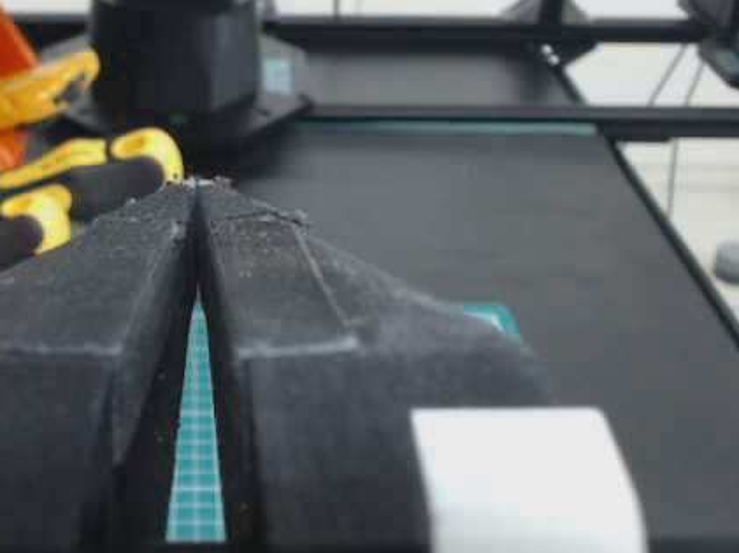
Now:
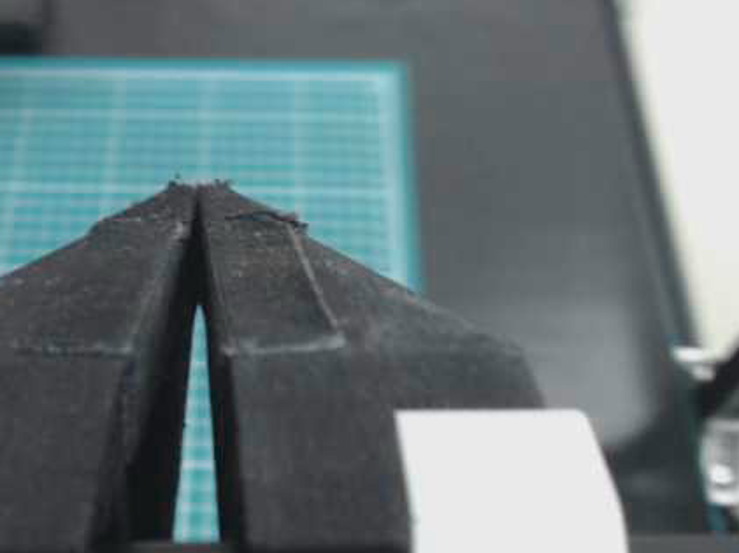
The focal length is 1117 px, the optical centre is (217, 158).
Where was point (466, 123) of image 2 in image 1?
[580, 355]
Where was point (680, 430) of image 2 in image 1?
out of view
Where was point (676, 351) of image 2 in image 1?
out of view
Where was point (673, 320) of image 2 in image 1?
out of view
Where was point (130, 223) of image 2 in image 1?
on the gripper
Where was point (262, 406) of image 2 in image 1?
on the gripper
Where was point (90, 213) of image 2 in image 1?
hidden
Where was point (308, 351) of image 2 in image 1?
on the gripper
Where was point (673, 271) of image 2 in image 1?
out of view
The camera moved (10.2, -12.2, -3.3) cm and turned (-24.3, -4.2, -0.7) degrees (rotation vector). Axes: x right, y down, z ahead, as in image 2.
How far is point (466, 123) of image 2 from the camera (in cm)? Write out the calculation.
Same point in image 1: (580, 355)
Lens distortion: small
Corrected for the turn = (580, 355) rotated by (24.3, 4.2, 0.7) degrees = (681, -123)
Shift in y = -123 - 123 = -246 px
Pixels from centre = -123 - 158 = -281 px
Depth = (focal length × move down - pixels from centre × move ahead) / shift = (1117 × (-12.2) - (-281) × (-3.3)) / (-246) = (-13627.4 - 927.3) / (-246) = -14554.7 / (-246) = 59.2 cm
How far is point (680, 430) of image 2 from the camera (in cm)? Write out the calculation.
Same point in image 1: out of view, so can't triangulate
Depth ≈ 49.3 cm
